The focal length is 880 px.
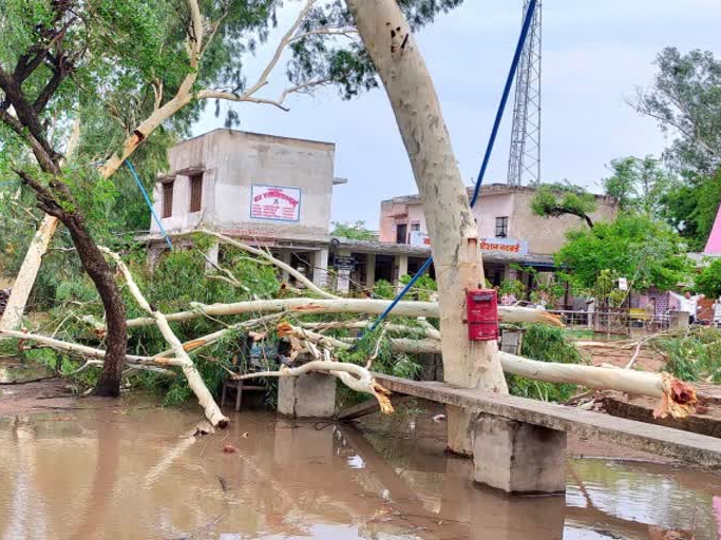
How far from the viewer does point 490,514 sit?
633cm

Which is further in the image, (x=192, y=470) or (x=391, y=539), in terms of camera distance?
(x=192, y=470)

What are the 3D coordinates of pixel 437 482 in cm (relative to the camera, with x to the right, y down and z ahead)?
(65, 179, 738)

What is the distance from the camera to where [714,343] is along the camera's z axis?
13.9 meters

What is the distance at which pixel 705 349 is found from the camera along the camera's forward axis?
44.7ft

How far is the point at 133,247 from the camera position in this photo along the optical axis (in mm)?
13193

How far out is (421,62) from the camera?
7.76 meters

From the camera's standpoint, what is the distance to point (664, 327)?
2464cm

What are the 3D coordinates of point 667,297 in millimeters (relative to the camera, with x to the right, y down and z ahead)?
(11185, 1019, 31925)

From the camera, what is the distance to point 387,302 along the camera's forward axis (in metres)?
9.49

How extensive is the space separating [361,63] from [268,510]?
15832 mm

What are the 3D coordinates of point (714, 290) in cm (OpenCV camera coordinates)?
(1011, 59, 2506)

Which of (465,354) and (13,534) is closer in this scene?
(13,534)

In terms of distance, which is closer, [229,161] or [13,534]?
[13,534]

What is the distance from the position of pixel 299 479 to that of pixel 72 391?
536 cm

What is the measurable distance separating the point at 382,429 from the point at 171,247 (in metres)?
4.56

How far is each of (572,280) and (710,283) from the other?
23.0 ft

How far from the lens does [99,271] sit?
34.2 feet

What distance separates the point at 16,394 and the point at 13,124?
11.4 feet

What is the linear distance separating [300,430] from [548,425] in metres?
3.95

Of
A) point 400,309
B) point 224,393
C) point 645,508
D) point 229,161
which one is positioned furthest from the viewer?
point 229,161

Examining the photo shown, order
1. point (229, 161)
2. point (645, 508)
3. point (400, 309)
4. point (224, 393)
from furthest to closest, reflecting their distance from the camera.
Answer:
point (229, 161), point (224, 393), point (400, 309), point (645, 508)

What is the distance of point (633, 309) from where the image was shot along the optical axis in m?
29.3
